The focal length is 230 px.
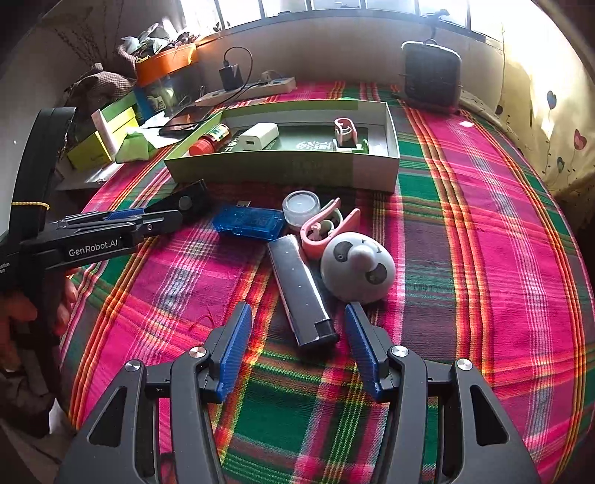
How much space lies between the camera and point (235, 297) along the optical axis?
0.14m

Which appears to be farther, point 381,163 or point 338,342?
point 381,163

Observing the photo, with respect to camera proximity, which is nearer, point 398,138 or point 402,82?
point 398,138

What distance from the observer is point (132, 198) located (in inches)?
9.78

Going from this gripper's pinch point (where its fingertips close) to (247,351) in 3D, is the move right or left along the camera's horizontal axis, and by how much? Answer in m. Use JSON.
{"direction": "left", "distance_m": 0.029}

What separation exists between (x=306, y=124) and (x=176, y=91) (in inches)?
21.19

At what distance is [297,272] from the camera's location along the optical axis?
0.14 meters

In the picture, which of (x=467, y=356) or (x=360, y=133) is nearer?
(x=467, y=356)

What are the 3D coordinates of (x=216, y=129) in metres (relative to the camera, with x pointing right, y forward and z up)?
(-0.100, 0.248, 0.152)

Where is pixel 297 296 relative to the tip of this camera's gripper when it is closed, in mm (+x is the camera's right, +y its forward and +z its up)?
(0, -4, 11)

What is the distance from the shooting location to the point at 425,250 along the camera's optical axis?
14.2 cm

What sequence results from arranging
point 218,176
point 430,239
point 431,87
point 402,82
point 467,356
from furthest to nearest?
point 402,82 → point 431,87 → point 218,176 → point 430,239 → point 467,356

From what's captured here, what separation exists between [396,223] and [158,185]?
27.7 cm

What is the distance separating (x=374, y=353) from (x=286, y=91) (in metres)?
0.52

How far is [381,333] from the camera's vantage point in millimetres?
86

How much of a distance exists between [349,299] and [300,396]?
0.196 ft

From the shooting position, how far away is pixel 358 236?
0.428 feet

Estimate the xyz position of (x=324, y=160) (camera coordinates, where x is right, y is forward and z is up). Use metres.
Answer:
(0.022, 0.172, 0.071)

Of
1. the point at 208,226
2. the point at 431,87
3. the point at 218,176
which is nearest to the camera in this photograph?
the point at 208,226

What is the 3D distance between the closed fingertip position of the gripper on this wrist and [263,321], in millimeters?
21

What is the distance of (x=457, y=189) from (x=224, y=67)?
21.88 inches

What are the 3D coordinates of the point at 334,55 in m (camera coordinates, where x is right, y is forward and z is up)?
(0.099, 0.427, 0.502)

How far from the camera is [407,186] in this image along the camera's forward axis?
18.2cm

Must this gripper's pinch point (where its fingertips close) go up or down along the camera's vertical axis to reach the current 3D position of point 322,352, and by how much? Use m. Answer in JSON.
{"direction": "down", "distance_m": 0.019}

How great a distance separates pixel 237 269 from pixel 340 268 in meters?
0.07

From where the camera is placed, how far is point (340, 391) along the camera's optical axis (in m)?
0.10

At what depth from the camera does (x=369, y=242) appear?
4.95 inches
